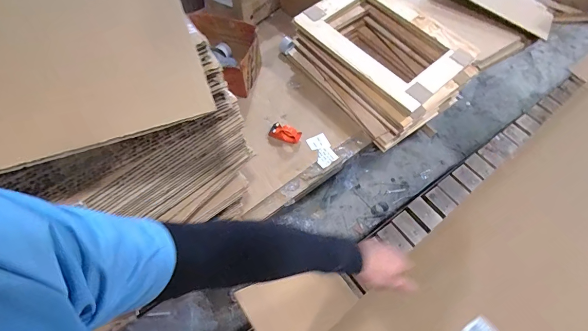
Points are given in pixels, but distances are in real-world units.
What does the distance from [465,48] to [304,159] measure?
823 mm

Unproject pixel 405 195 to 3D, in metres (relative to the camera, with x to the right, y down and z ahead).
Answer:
(0.699, 0.189, 2.156)

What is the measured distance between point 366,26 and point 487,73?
1.286 m

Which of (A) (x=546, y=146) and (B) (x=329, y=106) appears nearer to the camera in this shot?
(A) (x=546, y=146)

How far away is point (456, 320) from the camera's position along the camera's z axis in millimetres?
658

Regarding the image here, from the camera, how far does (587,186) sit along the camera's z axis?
0.527m

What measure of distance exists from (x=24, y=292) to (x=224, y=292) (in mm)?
1713

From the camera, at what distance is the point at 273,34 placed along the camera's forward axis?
73.87 inches

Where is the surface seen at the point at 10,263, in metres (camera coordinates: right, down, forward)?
(-0.158, 0.055, 0.192)

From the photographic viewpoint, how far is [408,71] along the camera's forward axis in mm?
1736

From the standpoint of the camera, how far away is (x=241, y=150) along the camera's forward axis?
0.916 meters

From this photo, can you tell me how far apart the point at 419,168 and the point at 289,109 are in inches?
41.59

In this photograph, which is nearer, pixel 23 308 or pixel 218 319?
pixel 23 308

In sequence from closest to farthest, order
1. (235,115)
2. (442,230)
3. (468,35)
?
(442,230) → (235,115) → (468,35)

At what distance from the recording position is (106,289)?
0.824 feet

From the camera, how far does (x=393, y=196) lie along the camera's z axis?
7.059 ft

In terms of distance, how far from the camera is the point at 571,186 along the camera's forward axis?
0.537 metres

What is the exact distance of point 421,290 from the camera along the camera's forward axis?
69.2 cm

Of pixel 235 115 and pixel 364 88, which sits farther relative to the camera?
pixel 364 88

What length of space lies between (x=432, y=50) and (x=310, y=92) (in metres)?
0.577

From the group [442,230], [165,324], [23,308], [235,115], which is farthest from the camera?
[165,324]

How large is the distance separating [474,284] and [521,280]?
0.249 ft

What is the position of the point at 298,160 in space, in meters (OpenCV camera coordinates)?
(0.019, -0.021, 1.458)
